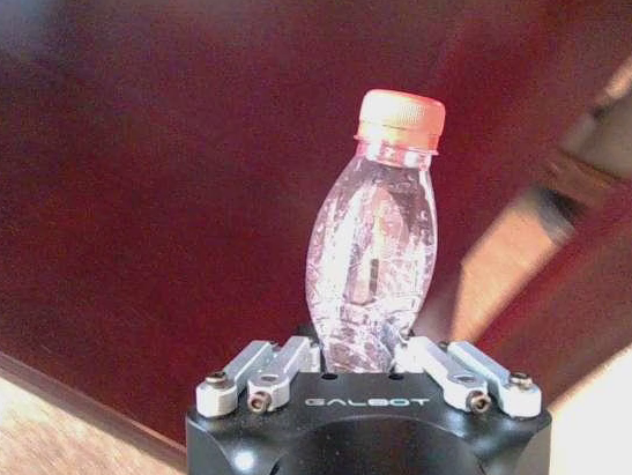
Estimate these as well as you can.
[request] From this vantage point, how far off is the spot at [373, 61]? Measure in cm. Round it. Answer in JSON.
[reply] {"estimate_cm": 59}
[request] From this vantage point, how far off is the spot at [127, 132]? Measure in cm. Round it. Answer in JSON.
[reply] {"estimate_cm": 76}
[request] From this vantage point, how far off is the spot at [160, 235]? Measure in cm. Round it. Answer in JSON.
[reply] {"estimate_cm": 65}
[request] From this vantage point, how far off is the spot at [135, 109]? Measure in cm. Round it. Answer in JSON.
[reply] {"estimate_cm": 77}
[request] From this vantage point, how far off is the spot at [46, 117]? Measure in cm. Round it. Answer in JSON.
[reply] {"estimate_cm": 74}
